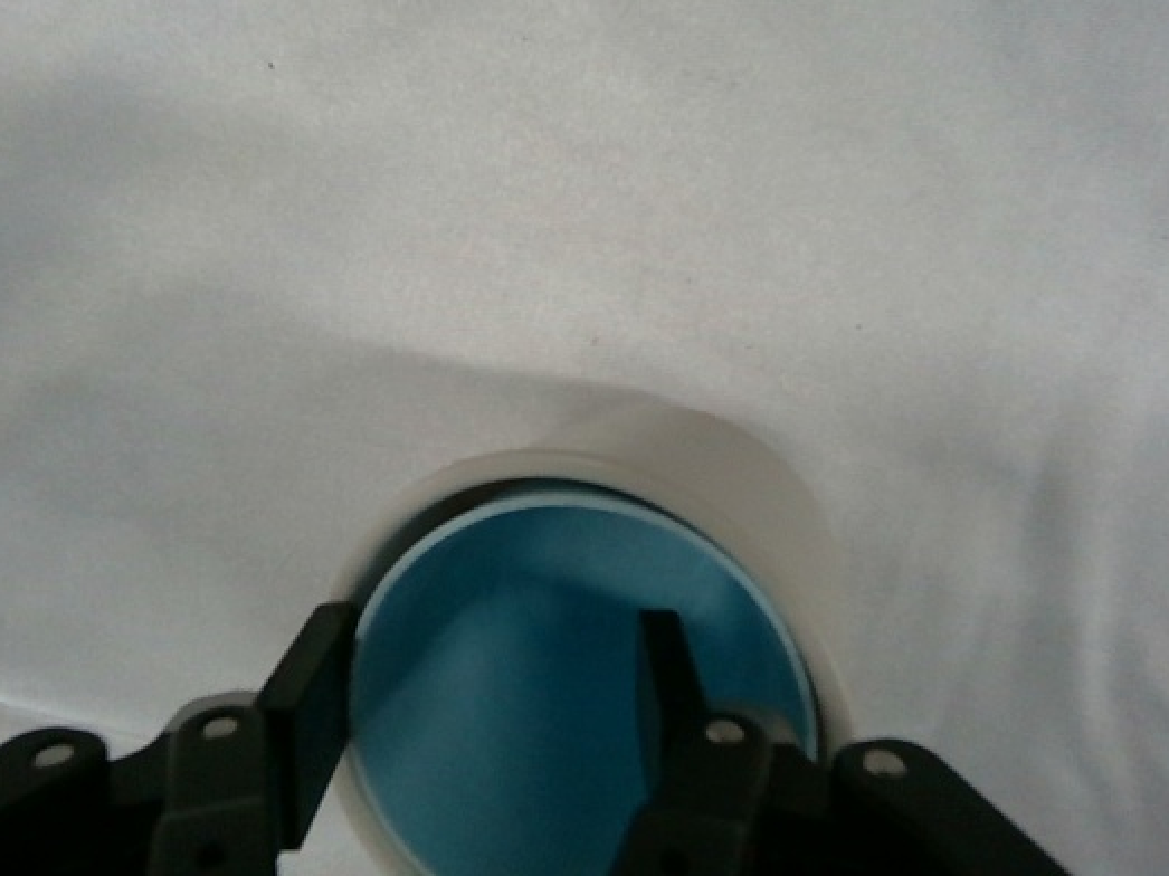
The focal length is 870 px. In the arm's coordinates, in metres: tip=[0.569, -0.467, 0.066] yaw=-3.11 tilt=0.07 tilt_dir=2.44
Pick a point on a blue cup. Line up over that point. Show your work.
Blue cup: at (568, 700)
Where the gripper would land: (498, 663)
Offset right in the picture ~ 0.014 m
Offset up in the picture ~ -0.008 m
Picture right, in the arm's axes = (cos(yaw), sin(yaw)) = (cos(-3.11), sin(-3.11)) = (-1.000, -0.032)
Picture up, in the arm's axes = (-sin(yaw), cos(yaw)) = (0.032, -1.000)
Move = offset right * picture right + offset up * picture up = 0.014 * (-1.000, -0.032) + (-0.008) * (0.032, -1.000) = (-0.014, 0.008) m
Target = tip + move = (0.569, -0.467) + (-0.014, 0.008) = (0.555, -0.459) m
Distance to move = sqrt((-0.014)**2 + 0.008**2) = 0.016 m
Lined up already (within 0.02 m)? 0.016 < 0.02, so yes
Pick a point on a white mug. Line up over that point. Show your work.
White mug: at (781, 499)
Where the gripper would land: (498, 663)
Offset right in the picture ~ 0.072 m
Offset up in the picture ~ 0.016 m
Picture right, in the arm's axes = (cos(yaw), sin(yaw)) = (cos(-3.11), sin(-3.11)) = (-1.000, -0.032)
Picture up, in the arm's axes = (-sin(yaw), cos(yaw)) = (0.032, -1.000)
Move = offset right * picture right + offset up * picture up = 0.072 * (-1.000, -0.032) + 0.016 * (0.032, -1.000) = (-0.071, -0.018) m
Target = tip + move = (0.569, -0.467) + (-0.071, -0.018) = (0.498, -0.485) m
Distance to move = sqrt((-0.071)**2 + (-0.018)**2) = 0.073 m
Lined up already (within 0.02 m)? 0.073 >= 0.02, so no
